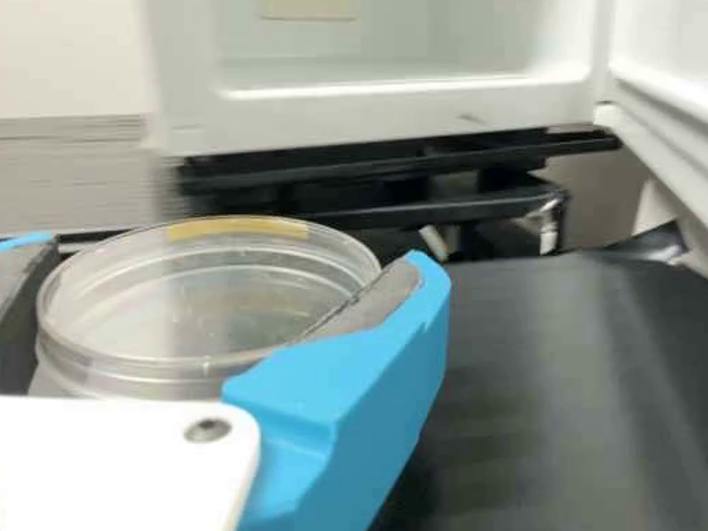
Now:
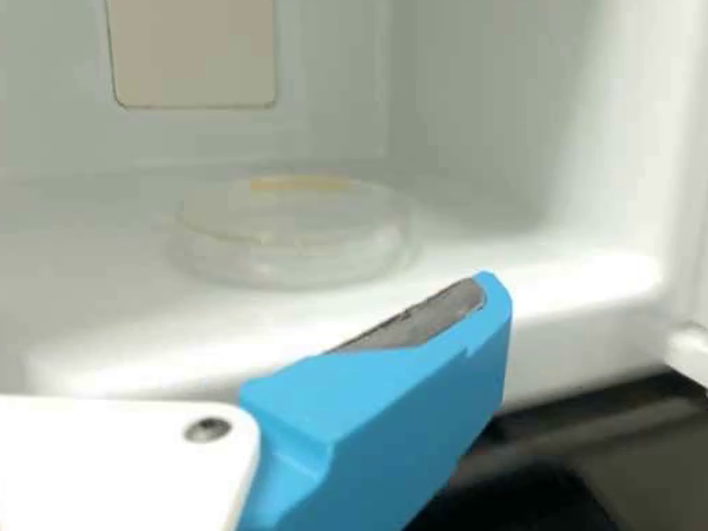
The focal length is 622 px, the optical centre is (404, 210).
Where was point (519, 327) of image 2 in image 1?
[512, 90]
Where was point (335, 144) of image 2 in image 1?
[394, 46]
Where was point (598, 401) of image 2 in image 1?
[554, 136]
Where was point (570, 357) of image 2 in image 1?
[539, 111]
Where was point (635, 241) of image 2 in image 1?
[574, 55]
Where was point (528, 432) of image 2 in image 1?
[517, 144]
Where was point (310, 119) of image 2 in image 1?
[378, 28]
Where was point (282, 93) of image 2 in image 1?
[360, 10]
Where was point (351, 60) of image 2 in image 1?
out of view
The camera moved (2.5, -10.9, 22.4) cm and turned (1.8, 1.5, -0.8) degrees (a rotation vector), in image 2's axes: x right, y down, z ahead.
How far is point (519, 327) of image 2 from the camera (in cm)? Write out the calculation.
Same point in image 1: (512, 90)
Lens distortion: small
With the camera's turn undone = (512, 90) rotated by (-1.8, -1.5, 0.8) degrees = (496, 112)
Shift in y = 112 - 327 = -215 px
Pixels from centre = 112 - 210 = -98 px
Depth = (focal length * move down - pixels from centre * move ahead) / shift = (622 * (-10.9) - (-98) * 22.4) / (-215) = (-6779.8 - (-2195.2)) / (-215) = -4584.6 / (-215) = 21.3 cm
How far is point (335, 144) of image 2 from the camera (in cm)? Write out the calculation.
Same point in image 1: (394, 46)
Lens distortion: small
With the camera's turn undone = (394, 46) rotated by (-1.8, -1.5, 0.8) degrees = (380, 66)
Shift in y = 66 - 144 = -78 px
Pixels from centre = 66 - 210 = -144 px
Depth = (focal length * move down - pixels from centre * move ahead) / shift = (622 * (-10.9) - (-144) * 22.4) / (-78) = (-6779.8 - (-3225.6)) / (-78) = -3554.2 / (-78) = 45.6 cm
